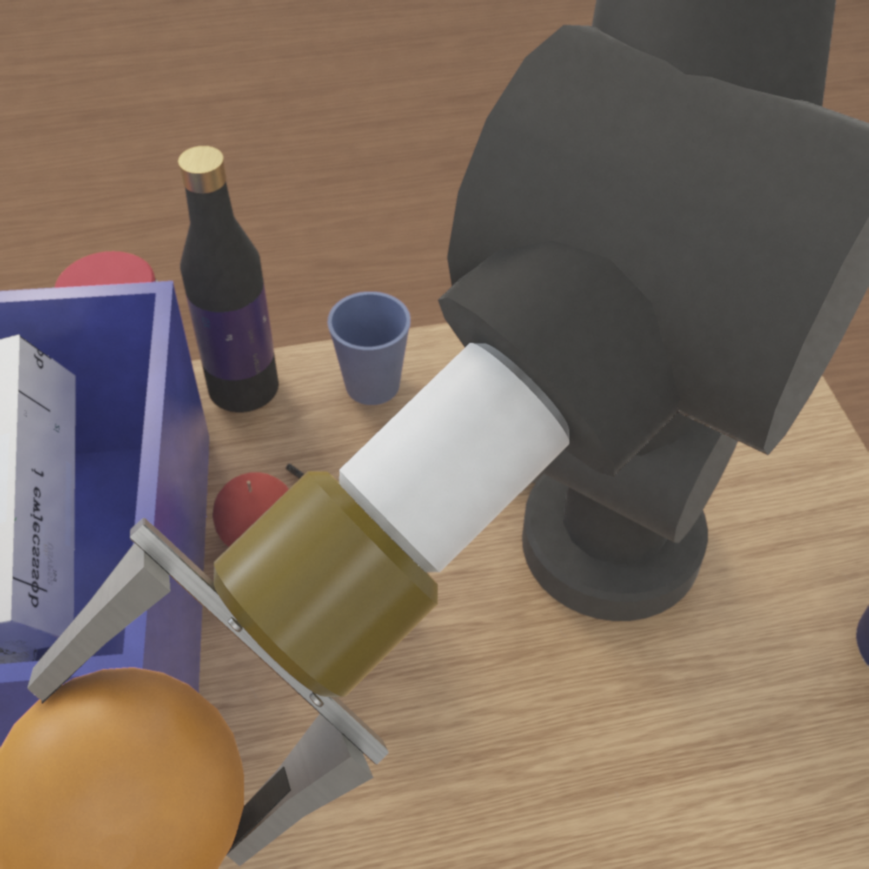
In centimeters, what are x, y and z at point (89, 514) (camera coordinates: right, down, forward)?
(-26.4, 6.1, 84.3)

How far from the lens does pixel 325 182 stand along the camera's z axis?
96.81 inches

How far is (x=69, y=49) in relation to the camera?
9.169 ft

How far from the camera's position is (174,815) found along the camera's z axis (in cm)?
30.4

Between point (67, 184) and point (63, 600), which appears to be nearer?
point (63, 600)

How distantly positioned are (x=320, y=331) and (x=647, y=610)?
1.470 metres

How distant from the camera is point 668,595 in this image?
0.774m

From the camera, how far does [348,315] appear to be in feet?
2.953

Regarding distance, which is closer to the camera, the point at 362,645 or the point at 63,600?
the point at 362,645

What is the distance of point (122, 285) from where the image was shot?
0.763 meters

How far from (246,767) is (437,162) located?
197.9 cm

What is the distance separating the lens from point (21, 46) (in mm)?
2803

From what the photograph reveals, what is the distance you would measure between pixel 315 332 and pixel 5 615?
1.544m

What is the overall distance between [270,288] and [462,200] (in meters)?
1.950

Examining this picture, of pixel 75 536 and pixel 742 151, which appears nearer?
pixel 742 151

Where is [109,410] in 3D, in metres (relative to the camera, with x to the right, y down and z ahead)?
(-0.250, -0.018, 0.846)

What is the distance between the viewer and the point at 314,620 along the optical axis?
12.34 inches
